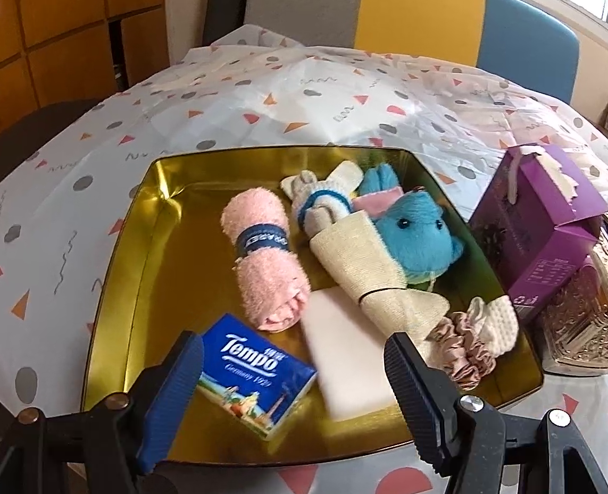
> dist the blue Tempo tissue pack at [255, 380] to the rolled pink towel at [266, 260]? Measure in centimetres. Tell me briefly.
About 8.1 cm apart.
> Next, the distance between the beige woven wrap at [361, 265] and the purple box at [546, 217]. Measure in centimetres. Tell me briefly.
Just about 13.8 cm.
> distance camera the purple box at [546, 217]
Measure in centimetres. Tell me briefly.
Close to 17.9 cm.
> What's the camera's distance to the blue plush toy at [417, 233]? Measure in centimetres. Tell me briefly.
Roughly 23.5 cm from the viewpoint.
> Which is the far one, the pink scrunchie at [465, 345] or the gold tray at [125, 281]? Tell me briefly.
That would be the gold tray.
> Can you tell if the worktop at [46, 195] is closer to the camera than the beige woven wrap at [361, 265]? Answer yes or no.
No.
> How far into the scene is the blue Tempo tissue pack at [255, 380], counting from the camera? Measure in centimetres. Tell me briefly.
The blue Tempo tissue pack at [255, 380] sits about 17.8 cm away.
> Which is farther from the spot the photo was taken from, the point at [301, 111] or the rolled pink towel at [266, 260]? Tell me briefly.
Farther: the point at [301, 111]
